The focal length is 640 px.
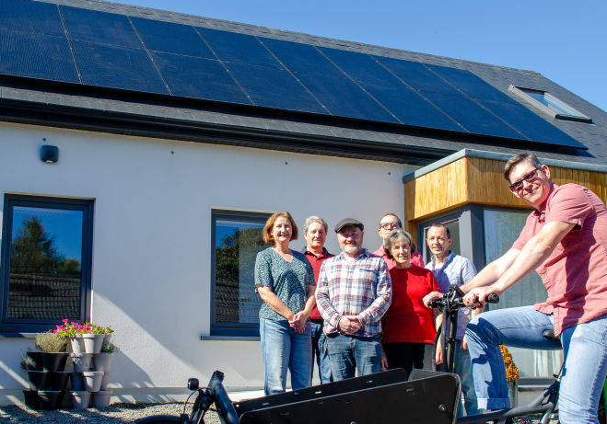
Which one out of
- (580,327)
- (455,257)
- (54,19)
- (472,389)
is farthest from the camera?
(54,19)

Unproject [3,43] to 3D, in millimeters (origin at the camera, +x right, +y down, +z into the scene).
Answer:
(-3617, -2031, 7554)

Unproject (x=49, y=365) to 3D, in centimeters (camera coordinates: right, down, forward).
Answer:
(-243, 147, 591)

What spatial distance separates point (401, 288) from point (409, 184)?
142 inches

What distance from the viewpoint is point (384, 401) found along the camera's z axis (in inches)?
108

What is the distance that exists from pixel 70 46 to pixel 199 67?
5.53 feet

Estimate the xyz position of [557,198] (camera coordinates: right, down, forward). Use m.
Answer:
(1.18, -0.06, 3.04)

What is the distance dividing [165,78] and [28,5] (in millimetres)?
2833

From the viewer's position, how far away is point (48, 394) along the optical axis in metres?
5.84

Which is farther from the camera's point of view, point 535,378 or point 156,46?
point 156,46

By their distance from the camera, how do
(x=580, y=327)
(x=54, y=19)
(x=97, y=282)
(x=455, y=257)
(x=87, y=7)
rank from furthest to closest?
(x=87, y=7) > (x=54, y=19) > (x=97, y=282) > (x=455, y=257) > (x=580, y=327)

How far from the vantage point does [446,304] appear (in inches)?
126

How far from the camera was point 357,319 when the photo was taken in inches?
173

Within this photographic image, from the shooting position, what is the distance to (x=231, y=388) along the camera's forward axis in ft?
22.9

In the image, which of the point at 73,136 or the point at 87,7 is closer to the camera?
the point at 73,136

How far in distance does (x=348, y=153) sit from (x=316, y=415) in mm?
5514

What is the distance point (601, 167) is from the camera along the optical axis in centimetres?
788

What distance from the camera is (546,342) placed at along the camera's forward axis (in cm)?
319

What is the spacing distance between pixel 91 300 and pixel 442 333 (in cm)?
442

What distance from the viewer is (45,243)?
6.69 m

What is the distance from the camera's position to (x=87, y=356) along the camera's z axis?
6.08 m

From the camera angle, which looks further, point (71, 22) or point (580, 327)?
point (71, 22)

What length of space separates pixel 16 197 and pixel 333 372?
13.4 ft
